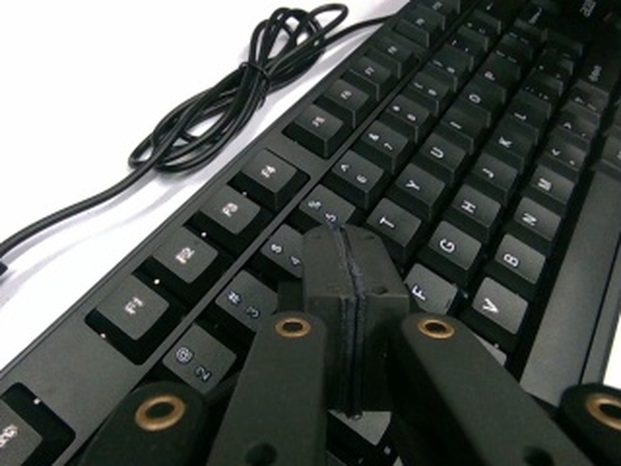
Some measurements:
Q: Which object lies further away from the lens, the keycap seen at <270, 179> or the keyboard? Use a full sentence.
A: Between the keyboard and the keycap seen at <270, 179>, the one that lies farther from the camera is the keyboard.
Q: Does the keycap seen at <270, 179> stretch wider than 4 cm?
A: no
Q: Please give distance of the keyboard seen at <470, 140> from the keycap seen at <270, 179>. No need to be exact. Use a full sentence.
A: Measured in 3D, the distance from the keyboard seen at <470, 140> to the keycap seen at <270, 179> is 8 cm.
